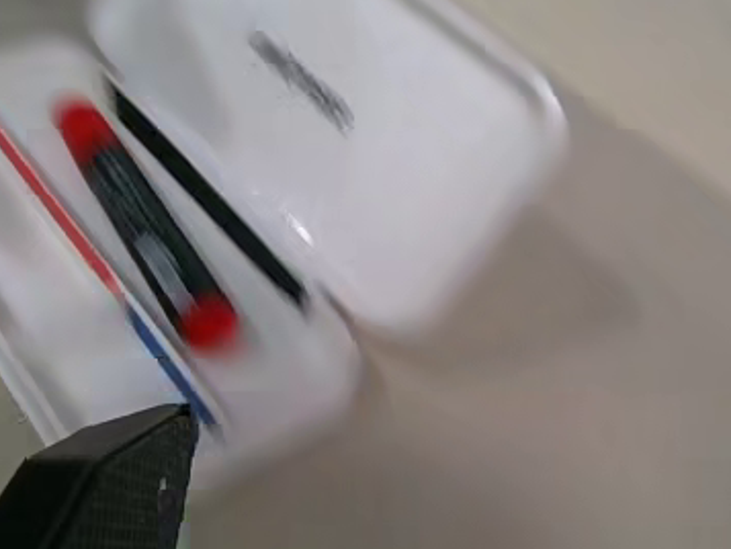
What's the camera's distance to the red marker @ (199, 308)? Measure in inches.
9.9 in.
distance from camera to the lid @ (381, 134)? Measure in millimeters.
274 mm.
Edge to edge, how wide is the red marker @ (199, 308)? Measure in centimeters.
1.8 cm.
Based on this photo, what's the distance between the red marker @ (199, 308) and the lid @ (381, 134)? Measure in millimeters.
86 mm.
